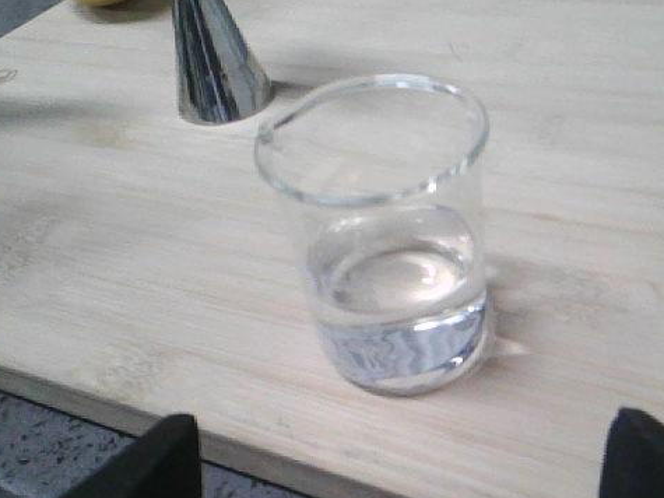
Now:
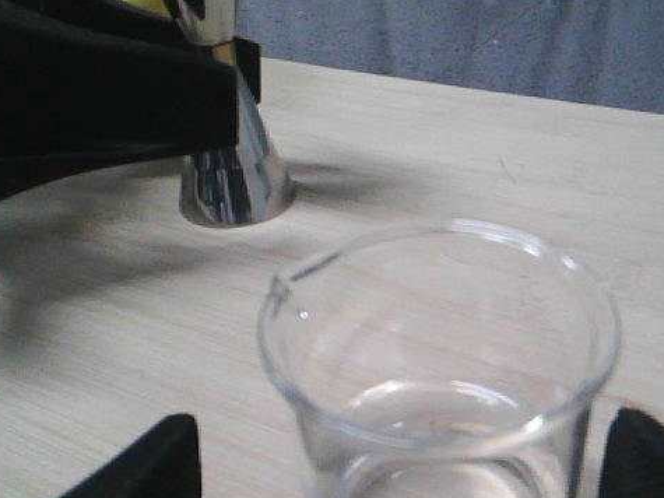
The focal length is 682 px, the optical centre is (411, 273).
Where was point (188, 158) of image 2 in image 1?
[179, 69]
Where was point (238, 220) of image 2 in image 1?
[229, 117]
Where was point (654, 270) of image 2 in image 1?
[573, 120]
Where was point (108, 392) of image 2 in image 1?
[148, 252]
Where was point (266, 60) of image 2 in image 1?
out of view
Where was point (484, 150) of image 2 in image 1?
[435, 37]
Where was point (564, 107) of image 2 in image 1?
out of view
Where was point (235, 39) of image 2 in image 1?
out of view
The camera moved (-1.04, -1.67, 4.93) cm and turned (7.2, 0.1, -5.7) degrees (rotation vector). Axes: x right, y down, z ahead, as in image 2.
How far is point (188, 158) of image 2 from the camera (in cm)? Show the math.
Same point in image 1: (179, 69)
Lens distortion: small
With the camera's turn undone = (179, 69) rotated by (-7.2, -0.1, 5.7) degrees = (201, 138)
Disparity in y = 138 - 158 = -20 px
Pixels from centre = 138 - 273 = -135 px
Depth = (focal length * move down - pixels from centre * move ahead) / disparity = (682 * (-1.67) - (-135) * 4.93) / (-20) = (-1138.94 - (-665.55)) / (-20) = -473.39 / (-20) = 23.7 cm
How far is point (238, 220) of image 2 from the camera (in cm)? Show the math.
Same point in image 1: (229, 117)
Lens distortion: small
With the camera's turn undone = (229, 117) rotated by (-7.2, -0.1, 5.7) degrees = (244, 188)
Disparity in y = 188 - 220 = -32 px
Pixels from centre = 188 - 273 = -85 px
Depth = (focal length * move down - pixels from centre * move ahead) / disparity = (682 * (-1.67) - (-85) * 4.93) / (-32) = (-1138.94 - (-419.05)) / (-32) = -719.89 / (-32) = 22.5 cm
